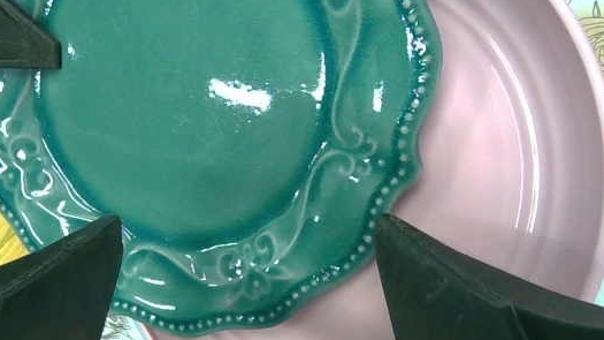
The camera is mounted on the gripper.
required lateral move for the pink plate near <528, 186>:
Right.
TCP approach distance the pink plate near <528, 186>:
15 mm.
